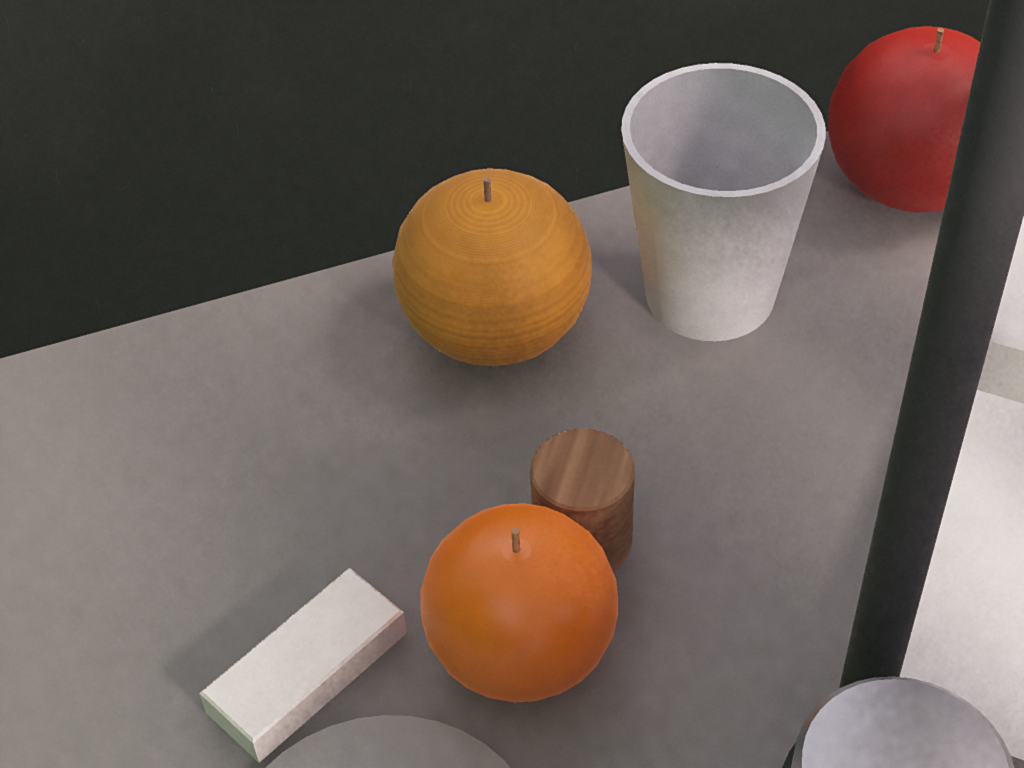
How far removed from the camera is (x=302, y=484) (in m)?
0.617

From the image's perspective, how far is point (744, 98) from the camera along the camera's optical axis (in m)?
0.636

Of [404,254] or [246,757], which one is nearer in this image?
[246,757]

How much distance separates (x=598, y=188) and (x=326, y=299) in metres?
0.443

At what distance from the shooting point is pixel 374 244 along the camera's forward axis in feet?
3.471

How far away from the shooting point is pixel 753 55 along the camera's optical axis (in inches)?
41.48

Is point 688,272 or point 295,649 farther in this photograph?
point 688,272

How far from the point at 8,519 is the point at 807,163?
0.315 meters

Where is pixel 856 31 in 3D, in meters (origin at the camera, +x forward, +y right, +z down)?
(1.070, 0.219, -0.225)

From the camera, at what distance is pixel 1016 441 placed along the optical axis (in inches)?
23.48

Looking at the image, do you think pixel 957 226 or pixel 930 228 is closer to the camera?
pixel 957 226

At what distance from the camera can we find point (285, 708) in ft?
1.770

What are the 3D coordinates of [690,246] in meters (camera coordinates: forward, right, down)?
(0.610, 0.065, -0.050)

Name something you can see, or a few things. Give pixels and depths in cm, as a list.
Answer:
- cup (711, 234): 60.1 cm

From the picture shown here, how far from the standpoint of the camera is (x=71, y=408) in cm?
64.5

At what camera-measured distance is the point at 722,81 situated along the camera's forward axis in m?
0.633

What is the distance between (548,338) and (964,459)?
0.510 feet

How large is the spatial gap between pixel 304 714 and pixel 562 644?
9.3 cm
